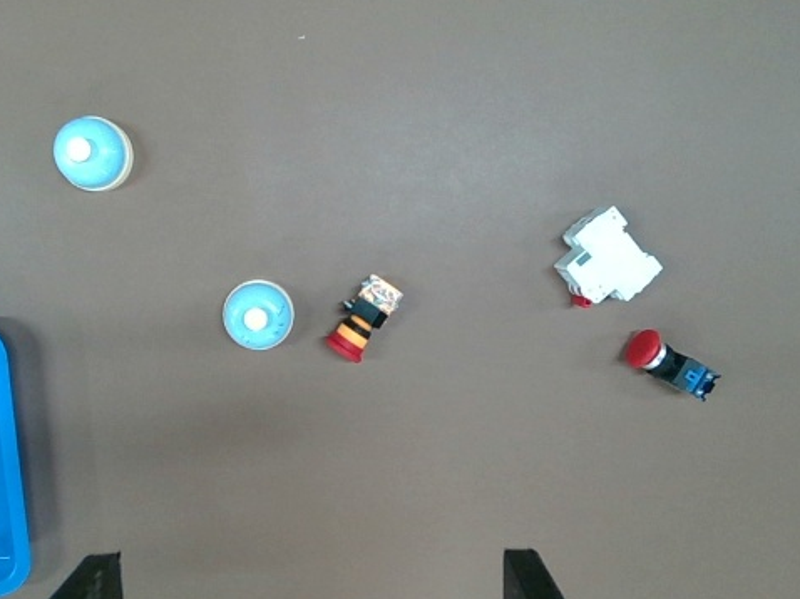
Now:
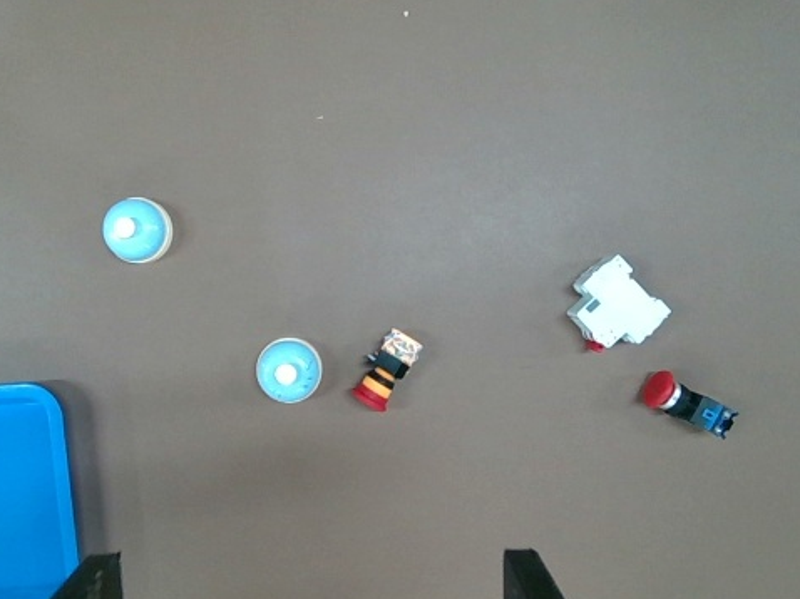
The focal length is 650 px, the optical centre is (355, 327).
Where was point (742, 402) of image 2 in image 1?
[725, 365]
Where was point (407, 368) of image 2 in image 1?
[385, 318]
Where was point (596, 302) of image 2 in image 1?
[587, 255]
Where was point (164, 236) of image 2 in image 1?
[124, 162]
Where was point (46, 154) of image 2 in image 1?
out of view
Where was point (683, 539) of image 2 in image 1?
[656, 500]
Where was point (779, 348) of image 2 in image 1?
[766, 311]
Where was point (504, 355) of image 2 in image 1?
[487, 307]
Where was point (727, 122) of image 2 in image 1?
[735, 70]
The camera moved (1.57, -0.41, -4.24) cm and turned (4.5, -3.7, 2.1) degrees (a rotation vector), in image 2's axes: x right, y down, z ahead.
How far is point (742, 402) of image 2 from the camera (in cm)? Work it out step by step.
In image 1: (725, 365)
Lens distortion: small
Without the rotation = (725, 365) rotated by (-4.5, 3.7, -2.1) degrees = (788, 404)
Parallax in x = 788 - 742 = 46 px
Pixels from centre = 788 - 355 = 433 px
Depth = (focal length * move right - pixels from centre * move ahead) / parallax = (650 * 1.57 - 433 * (-4.24)) / 46 = (1020.5 - (-1835.92)) / 46 = 2856.42 / 46 = 62.1 cm
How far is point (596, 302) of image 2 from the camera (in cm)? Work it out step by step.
In image 1: (587, 255)
Lens distortion: small
Without the rotation = (587, 255) rotated by (-4.5, 3.7, -2.1) degrees = (632, 296)
Parallax in x = 632 - 596 = 36 px
Pixels from centre = 632 - 355 = 277 px
Depth = (focal length * move right - pixels from centre * move ahead) / parallax = (650 * 1.57 - 277 * (-4.24)) / 36 = (1020.5 - (-1174.48)) / 36 = 2194.98 / 36 = 61.0 cm
